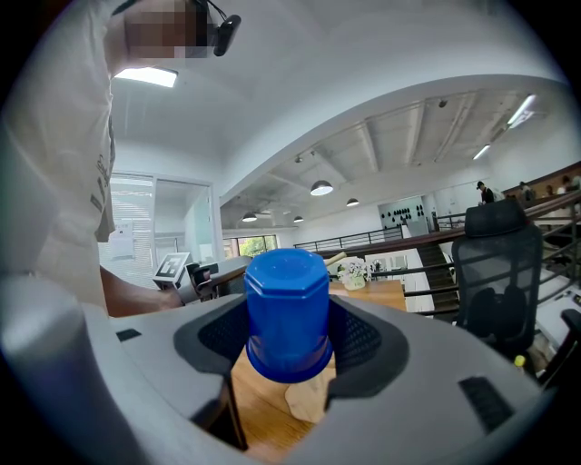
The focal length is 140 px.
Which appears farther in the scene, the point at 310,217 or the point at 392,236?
the point at 310,217

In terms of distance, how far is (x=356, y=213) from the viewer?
6234 mm

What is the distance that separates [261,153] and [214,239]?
4.919ft

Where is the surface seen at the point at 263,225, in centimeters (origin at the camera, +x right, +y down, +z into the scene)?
(-137.9, -21.9, 653.4)

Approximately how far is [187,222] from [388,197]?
23.481 feet

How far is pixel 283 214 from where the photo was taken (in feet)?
18.884

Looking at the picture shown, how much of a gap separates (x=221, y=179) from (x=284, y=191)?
160.89 inches

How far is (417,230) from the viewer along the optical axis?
5439mm

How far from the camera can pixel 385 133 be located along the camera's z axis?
3.000 meters

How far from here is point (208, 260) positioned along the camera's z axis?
2041mm

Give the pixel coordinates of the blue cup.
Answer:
[287, 312]

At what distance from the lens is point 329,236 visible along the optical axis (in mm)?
6938

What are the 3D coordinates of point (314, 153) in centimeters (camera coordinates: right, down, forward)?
(60.7, -209.5, 339.6)

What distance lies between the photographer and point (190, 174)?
1865mm

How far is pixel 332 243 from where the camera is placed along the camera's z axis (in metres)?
6.796

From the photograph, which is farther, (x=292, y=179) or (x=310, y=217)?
(x=310, y=217)

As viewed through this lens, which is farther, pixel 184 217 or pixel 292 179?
pixel 292 179

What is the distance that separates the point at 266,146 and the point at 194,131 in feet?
5.936
